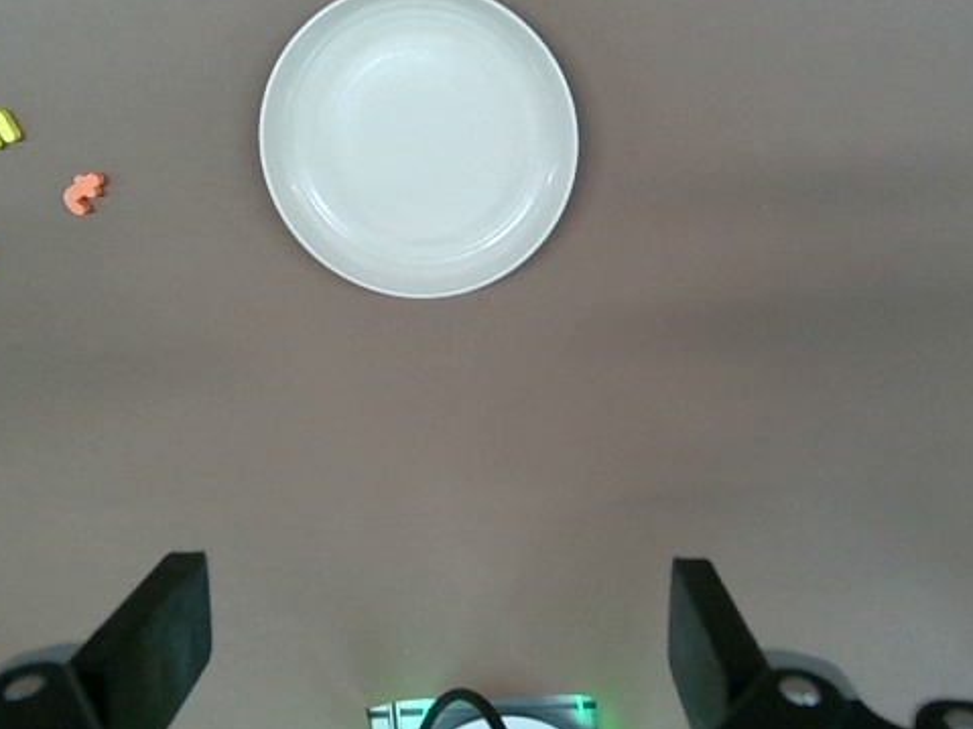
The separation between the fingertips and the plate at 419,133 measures 0.381 m.
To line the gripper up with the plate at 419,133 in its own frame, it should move 0.037 m left and 0.120 m up.
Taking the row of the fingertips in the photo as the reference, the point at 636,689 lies below it.
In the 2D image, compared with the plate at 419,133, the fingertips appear lower.
